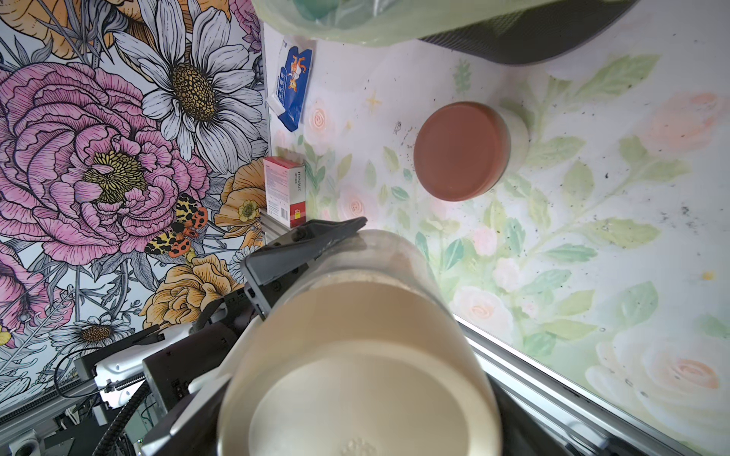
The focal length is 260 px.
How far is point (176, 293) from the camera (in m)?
0.64
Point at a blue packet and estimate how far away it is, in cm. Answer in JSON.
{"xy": [295, 54], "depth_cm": 43.9}
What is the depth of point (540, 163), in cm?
28.5
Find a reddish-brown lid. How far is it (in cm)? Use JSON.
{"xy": [462, 141], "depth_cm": 22.3}
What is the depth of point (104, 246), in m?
0.51
